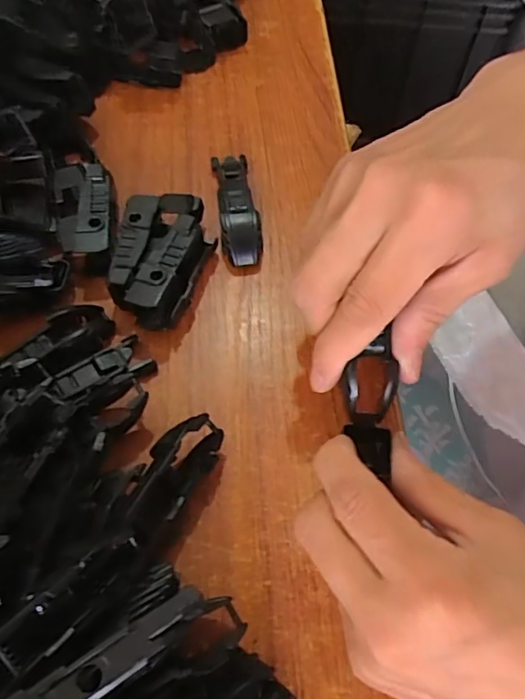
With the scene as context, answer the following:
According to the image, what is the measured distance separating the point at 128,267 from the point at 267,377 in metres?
0.080

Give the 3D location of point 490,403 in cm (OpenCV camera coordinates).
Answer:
(13.6, 3.2, 32.4)

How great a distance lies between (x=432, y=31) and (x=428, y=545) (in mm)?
1010

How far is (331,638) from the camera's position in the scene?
0.197 metres

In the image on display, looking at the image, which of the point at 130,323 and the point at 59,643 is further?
the point at 130,323

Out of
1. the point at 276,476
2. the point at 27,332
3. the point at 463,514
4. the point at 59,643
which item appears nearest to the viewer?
the point at 59,643

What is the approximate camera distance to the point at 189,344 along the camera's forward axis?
252 mm

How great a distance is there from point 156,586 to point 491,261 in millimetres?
159

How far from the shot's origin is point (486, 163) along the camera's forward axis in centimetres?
17.0

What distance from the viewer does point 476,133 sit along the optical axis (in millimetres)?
179

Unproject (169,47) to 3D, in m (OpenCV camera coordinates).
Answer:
(-0.054, -0.176, 0.319)

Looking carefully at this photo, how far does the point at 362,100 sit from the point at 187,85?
0.806 meters

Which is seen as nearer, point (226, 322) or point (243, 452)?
point (243, 452)

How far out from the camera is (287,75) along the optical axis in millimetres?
339

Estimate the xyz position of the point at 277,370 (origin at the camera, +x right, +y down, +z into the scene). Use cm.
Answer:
(0.7, 1.0, 24.7)

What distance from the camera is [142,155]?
1.020 ft

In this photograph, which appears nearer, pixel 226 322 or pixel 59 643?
pixel 59 643

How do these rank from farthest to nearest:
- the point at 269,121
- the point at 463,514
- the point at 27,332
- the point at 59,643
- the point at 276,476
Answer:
the point at 269,121, the point at 27,332, the point at 276,476, the point at 463,514, the point at 59,643

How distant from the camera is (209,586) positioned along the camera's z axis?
204mm

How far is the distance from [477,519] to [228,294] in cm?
15.0

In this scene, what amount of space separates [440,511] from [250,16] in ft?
1.123

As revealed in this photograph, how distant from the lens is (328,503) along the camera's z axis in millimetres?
183

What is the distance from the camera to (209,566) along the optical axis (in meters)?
0.207
